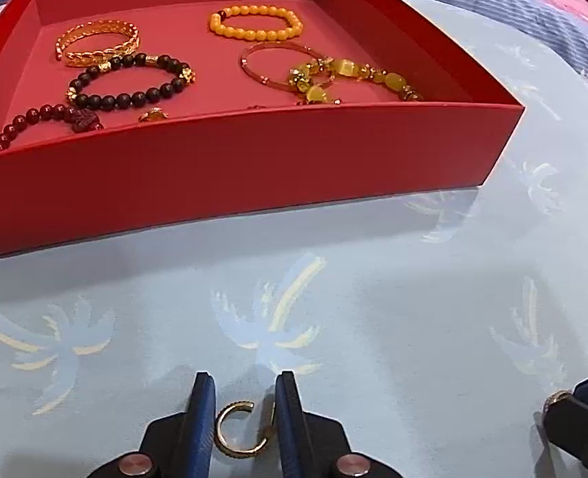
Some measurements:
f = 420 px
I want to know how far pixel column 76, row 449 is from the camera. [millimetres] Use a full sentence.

Pixel column 76, row 449 appears at a camera distance of 103 millimetres.

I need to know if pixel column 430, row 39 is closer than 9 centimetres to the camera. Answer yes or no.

no

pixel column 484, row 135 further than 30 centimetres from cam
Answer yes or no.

no

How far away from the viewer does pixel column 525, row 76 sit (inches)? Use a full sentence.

Pixel column 525, row 76 lies at roughly 12.2 inches from the camera.

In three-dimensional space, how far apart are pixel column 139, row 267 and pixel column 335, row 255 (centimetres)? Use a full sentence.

Pixel column 139, row 267 and pixel column 335, row 255 are 7.3 centimetres apart.

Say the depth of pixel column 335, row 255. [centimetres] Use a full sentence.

Looking through the camera, pixel column 335, row 255 is about 16.1 centimetres away.

